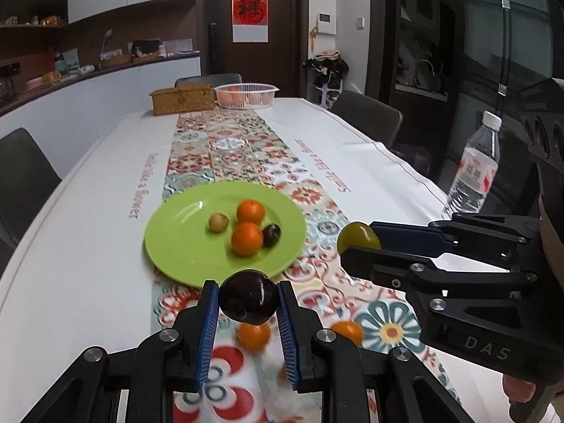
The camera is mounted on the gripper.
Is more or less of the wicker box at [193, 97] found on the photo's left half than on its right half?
More.
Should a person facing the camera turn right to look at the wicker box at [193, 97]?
Yes.
